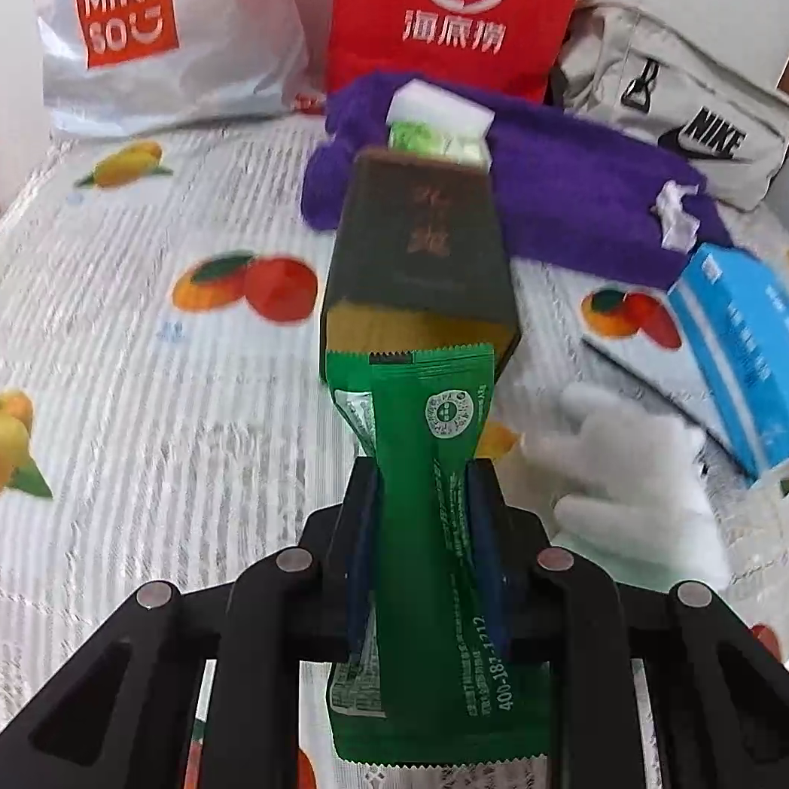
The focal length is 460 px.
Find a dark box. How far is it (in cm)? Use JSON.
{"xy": [418, 275], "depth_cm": 18.2}
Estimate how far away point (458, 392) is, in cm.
12.5
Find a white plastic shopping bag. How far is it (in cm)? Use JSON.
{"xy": [167, 16], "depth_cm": 22.6}
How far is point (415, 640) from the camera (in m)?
0.089
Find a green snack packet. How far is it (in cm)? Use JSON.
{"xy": [443, 702], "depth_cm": 7.8}
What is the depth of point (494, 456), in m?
0.211
